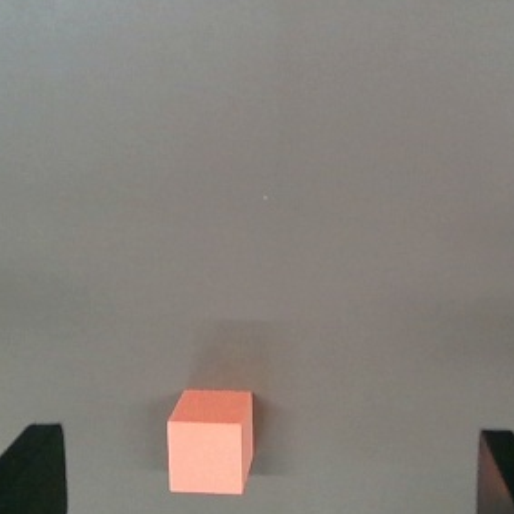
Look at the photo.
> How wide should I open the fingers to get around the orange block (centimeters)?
7.0 centimetres
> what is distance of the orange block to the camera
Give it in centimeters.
57.4 centimetres
